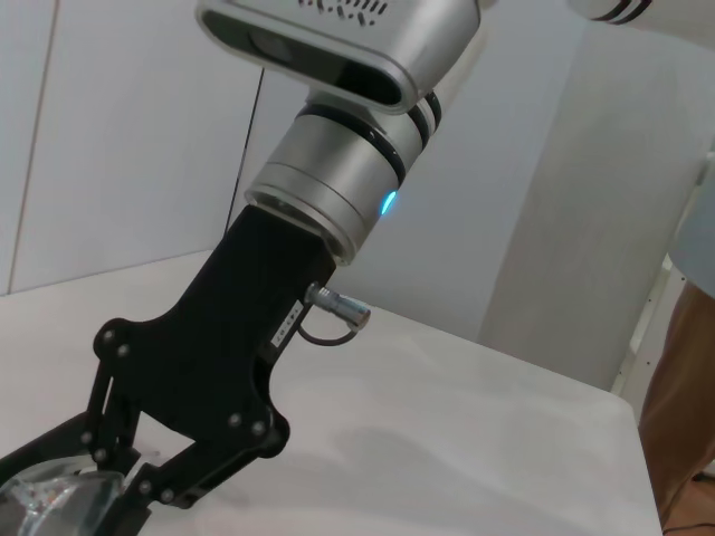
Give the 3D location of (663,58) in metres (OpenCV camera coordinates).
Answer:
(0.808, -0.551, 1.777)

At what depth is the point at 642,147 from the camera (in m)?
1.842

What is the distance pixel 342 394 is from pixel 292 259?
13.90 inches

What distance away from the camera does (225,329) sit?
290 millimetres

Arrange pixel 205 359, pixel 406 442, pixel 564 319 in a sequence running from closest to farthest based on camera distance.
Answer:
pixel 205 359, pixel 406 442, pixel 564 319

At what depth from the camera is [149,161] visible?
2.475 feet

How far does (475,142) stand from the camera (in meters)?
0.891

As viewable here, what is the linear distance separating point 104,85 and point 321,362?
0.338 m

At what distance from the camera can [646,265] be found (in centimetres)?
195.4

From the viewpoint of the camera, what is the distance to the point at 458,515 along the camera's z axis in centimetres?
48.5

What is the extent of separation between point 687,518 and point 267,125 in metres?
2.040

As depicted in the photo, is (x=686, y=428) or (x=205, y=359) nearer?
(x=205, y=359)

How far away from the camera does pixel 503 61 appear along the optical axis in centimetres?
86.3

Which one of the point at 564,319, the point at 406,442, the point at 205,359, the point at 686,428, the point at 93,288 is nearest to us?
the point at 205,359

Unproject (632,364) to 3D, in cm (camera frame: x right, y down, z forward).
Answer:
(85.6, 28.3, 207.8)

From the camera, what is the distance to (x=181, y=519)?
15.60 inches

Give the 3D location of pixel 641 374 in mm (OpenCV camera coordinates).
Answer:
(870, 309, 2049)

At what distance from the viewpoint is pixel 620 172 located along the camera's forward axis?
6.123 feet

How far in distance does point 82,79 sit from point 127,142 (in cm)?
10.0

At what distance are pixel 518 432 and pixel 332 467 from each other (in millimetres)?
236

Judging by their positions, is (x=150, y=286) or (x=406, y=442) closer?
(x=406, y=442)

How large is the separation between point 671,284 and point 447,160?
4.437 ft
